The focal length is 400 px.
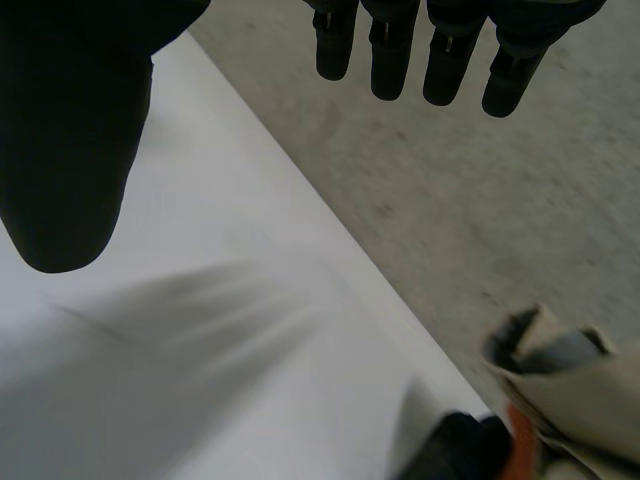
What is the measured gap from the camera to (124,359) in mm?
193

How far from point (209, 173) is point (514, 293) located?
471 millimetres

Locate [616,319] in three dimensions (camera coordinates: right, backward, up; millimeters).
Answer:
(416, -541, -115)

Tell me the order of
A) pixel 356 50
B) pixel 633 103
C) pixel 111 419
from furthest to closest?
pixel 356 50
pixel 633 103
pixel 111 419

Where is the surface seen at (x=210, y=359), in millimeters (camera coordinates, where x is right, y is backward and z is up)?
(-63, -235, -73)

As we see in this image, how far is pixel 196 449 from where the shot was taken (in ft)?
0.621

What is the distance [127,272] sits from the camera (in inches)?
9.12

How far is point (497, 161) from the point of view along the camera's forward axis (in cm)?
58.5

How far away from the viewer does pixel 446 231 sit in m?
0.619

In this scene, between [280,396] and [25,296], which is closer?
[25,296]

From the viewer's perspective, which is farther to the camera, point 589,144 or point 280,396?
point 589,144

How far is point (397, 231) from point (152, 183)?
42.8 centimetres

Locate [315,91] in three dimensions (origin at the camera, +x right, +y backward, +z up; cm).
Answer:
(-0.2, -68.4, 25.3)

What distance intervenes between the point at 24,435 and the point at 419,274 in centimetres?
56.6

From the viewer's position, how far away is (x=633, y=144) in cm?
52.2

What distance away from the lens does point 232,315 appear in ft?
0.911

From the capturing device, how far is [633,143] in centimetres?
52.2

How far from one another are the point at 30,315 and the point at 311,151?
1.856 ft

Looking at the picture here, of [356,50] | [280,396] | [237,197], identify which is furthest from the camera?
[356,50]

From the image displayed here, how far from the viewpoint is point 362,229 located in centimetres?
66.9

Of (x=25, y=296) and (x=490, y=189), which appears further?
(x=490, y=189)

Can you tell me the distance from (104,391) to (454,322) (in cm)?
55.1

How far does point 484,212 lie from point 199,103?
0.440 meters
